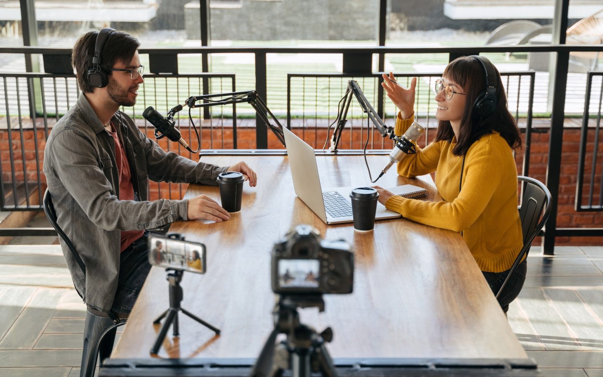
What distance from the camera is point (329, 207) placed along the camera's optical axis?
189 cm

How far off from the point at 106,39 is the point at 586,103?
259 cm

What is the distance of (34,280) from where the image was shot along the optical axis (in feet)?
9.93

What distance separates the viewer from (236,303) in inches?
51.4

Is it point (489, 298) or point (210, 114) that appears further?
point (210, 114)

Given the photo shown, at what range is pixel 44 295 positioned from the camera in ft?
9.44

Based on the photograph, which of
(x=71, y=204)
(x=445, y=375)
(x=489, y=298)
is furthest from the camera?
(x=71, y=204)

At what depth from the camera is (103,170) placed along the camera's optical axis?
191 cm

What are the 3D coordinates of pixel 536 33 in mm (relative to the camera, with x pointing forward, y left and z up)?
(4590, -1750, 1154)

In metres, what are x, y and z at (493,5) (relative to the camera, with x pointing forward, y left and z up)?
(4.62, -1.44, 1.38)

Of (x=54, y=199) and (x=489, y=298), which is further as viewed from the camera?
(x=54, y=199)

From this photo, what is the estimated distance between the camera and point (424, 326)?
4.00ft

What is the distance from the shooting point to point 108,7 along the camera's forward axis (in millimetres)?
4691

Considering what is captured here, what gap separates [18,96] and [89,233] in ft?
6.45

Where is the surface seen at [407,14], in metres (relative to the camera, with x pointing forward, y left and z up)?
(4.64, -0.80, 1.31)

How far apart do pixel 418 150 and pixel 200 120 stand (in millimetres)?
1580

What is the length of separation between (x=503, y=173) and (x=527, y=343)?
0.96 metres

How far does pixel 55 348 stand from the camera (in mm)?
2453

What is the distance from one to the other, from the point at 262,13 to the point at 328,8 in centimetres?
51

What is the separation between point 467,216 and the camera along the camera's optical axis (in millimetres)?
1739

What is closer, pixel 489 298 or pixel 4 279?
pixel 489 298

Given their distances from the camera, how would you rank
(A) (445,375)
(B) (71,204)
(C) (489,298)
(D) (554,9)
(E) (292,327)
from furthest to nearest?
(D) (554,9) → (B) (71,204) → (C) (489,298) → (A) (445,375) → (E) (292,327)

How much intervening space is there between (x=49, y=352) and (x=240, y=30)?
3.02 metres
